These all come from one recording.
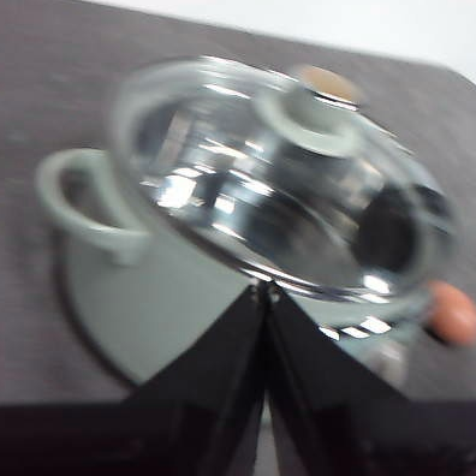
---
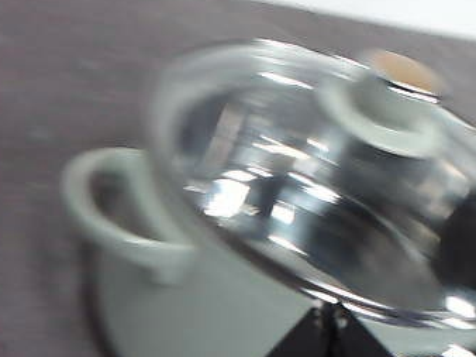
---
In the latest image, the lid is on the right.
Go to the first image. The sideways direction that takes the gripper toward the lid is right.
